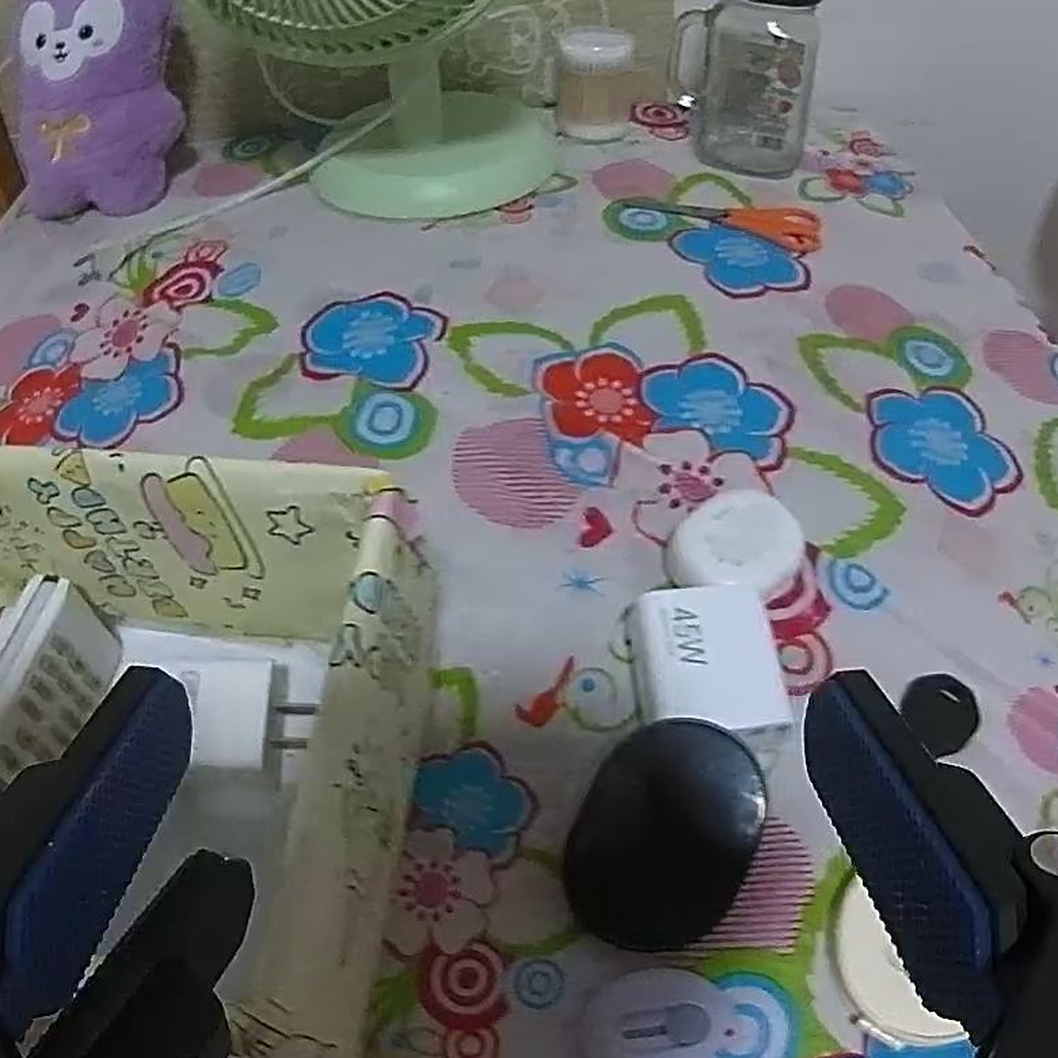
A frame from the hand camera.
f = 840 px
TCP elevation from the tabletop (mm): 147
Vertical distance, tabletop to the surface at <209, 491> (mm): 91
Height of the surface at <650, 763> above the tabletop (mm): 33
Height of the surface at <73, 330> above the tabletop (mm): 0
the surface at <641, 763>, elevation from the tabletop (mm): 32
